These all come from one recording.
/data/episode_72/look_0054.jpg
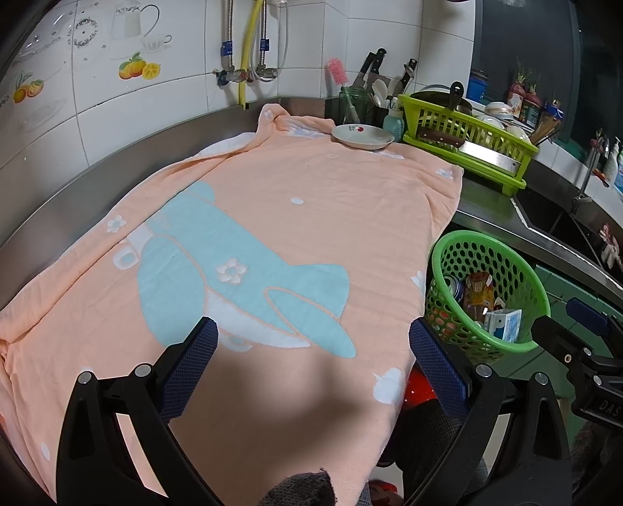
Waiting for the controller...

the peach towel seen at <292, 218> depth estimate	34.8 cm
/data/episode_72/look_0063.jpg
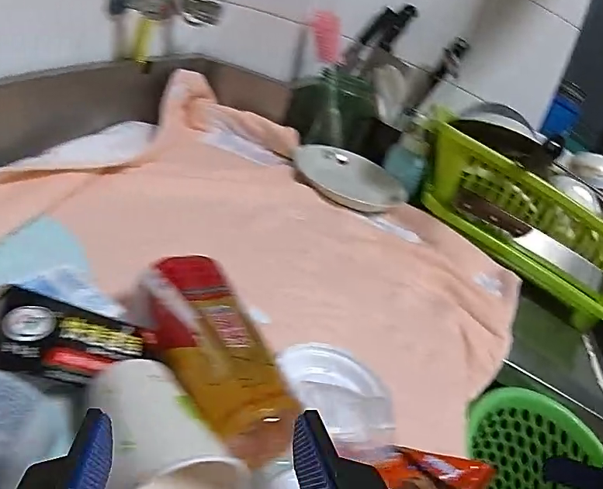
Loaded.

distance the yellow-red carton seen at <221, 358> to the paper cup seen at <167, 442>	7.3 cm
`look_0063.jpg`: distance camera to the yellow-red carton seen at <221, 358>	26.0 cm
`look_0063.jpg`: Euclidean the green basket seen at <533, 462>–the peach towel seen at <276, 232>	45.4 cm
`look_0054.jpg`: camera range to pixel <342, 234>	32.5 cm
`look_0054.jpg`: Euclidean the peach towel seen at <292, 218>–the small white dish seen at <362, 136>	45.9 cm
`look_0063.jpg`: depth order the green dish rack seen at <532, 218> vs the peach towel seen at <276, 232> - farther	the green dish rack
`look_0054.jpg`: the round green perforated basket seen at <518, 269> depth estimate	36.6 cm
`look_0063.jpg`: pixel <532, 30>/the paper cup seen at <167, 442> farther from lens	pixel <532, 30>
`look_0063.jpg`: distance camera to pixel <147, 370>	24.3 cm
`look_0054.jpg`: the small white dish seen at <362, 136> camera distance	65.0 cm
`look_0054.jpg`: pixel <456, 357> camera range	7.5 cm
